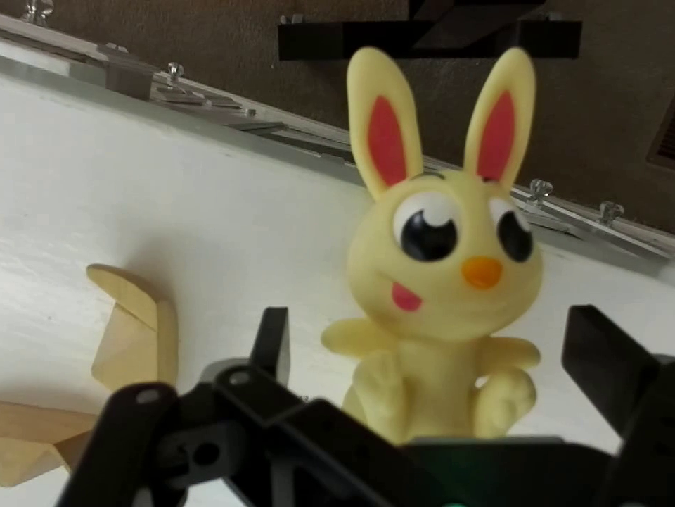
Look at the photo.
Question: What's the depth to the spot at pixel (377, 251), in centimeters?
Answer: 13.8 cm

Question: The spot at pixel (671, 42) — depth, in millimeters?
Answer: 1129 mm

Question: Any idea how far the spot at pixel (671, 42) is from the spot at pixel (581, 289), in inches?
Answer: 48.7 in

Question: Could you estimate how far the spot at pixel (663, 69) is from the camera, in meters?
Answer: 1.143 m

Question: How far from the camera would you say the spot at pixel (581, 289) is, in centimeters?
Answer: 18.0 cm

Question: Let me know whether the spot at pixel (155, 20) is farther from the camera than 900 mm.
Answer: Yes

